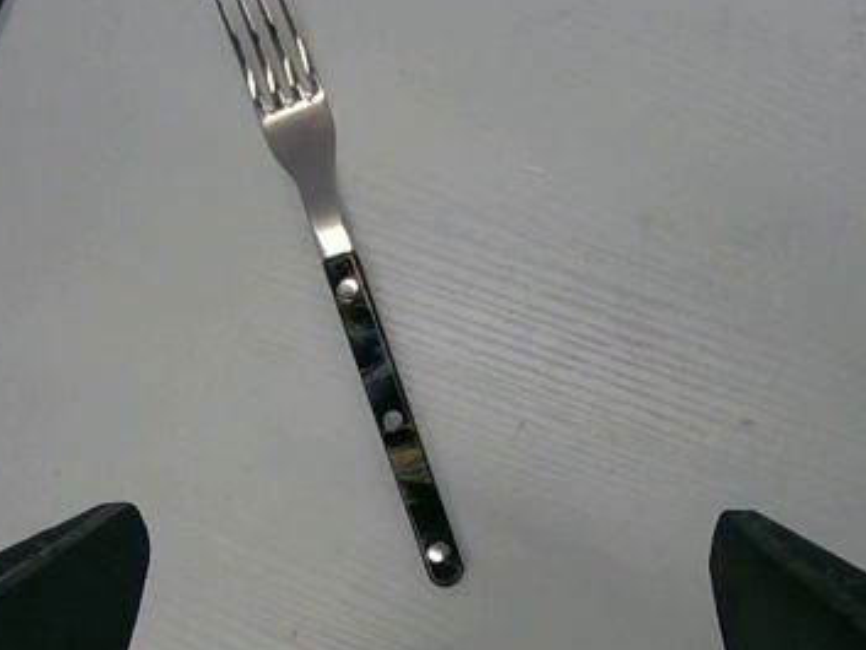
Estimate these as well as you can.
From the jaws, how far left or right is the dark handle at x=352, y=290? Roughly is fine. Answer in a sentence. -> For the fingers to line up with the dark handle, the hand should shift 0.03 metres to the left.
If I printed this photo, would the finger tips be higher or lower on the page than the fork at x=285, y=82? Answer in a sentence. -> The finger tips are lower in the photo.
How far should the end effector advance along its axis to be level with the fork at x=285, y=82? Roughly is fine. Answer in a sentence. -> The forward offset of the fork from the gripper's fingertips along the gripper's pointing direction is 0.22 metres.
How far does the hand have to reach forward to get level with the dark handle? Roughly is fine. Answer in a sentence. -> Moving straight along its axis, the tool tip reaches the level of the dark handle after 0.15 metres.
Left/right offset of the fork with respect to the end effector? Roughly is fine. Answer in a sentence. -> Measured sideways from the fingers, the position of the fork is 0.06 metres to the left.
